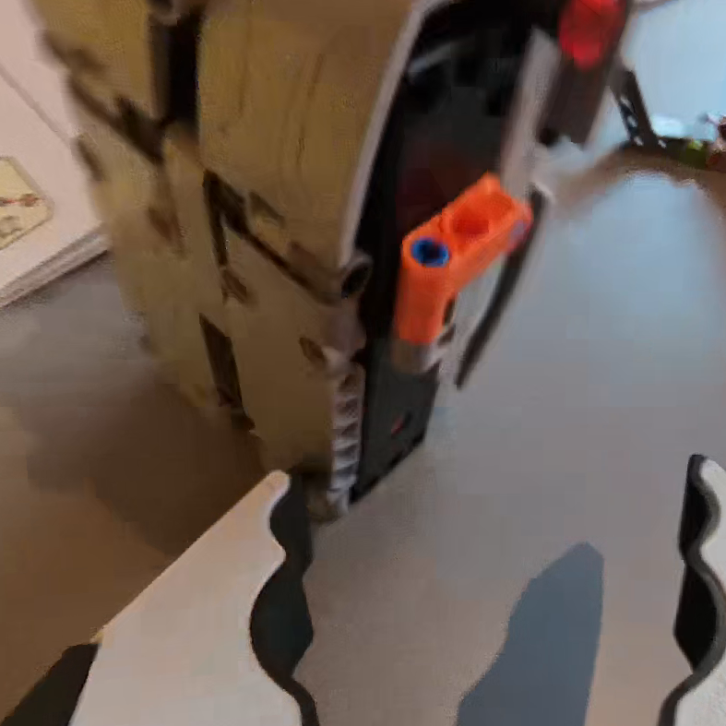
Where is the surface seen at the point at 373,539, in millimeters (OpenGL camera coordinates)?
(3, -41, -165)

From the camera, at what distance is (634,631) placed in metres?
0.153

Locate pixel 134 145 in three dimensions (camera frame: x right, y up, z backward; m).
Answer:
(-0.030, 0.028, -0.121)

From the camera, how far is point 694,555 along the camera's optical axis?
0.094 m

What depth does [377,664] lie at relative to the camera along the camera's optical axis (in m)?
0.148

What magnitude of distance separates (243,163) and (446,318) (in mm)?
33

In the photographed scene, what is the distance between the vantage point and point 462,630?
153 mm

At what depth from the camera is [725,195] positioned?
0.238m

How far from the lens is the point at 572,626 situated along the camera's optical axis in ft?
0.505

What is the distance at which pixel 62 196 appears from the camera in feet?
0.671

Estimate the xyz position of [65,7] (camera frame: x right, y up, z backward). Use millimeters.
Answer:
(-34, 41, -113)

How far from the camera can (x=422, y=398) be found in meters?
0.153

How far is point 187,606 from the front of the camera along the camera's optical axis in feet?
0.318
